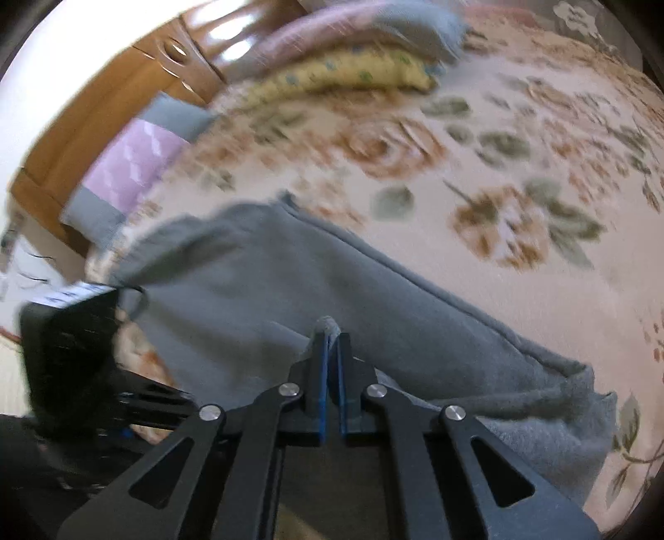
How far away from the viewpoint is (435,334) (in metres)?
0.153

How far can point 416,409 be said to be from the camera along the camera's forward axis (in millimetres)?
69

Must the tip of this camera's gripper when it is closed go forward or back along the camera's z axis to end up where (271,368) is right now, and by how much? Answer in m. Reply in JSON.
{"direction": "forward", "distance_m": 0.061}

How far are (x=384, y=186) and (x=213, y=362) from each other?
10.11 inches

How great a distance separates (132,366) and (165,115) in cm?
86.3

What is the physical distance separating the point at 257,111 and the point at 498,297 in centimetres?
69.5

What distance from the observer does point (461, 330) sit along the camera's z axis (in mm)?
150

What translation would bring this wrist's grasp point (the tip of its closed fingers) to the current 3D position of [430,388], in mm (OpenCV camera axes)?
(62, 35, 10)

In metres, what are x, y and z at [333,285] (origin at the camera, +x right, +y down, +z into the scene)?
(0.003, 0.009, 0.202)

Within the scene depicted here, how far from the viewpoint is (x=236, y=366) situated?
0.206 meters

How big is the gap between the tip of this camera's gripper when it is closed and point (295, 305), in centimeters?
8.7

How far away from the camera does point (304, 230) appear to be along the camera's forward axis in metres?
0.240

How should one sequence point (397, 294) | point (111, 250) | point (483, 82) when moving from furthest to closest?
point (111, 250) > point (483, 82) > point (397, 294)

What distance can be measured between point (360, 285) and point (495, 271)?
0.369 feet

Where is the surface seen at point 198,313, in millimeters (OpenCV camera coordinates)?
(-144, 44, 252)

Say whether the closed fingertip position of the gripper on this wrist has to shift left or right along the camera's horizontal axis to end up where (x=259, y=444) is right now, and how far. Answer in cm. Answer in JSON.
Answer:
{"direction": "left", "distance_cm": 2.0}

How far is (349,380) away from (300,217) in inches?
7.70

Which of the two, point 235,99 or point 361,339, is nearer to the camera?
point 361,339

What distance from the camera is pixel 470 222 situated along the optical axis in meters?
0.205

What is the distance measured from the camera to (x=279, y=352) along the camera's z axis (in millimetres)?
192

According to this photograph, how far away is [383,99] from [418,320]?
393 mm

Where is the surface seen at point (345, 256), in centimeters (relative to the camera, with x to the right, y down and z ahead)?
(1.3, -1.4, 20.7)

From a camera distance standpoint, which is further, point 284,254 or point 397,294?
point 284,254

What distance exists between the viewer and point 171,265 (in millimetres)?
311

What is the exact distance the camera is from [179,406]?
140 mm

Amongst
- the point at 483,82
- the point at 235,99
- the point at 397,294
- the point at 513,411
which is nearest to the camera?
the point at 513,411

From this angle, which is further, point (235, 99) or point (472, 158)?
point (235, 99)
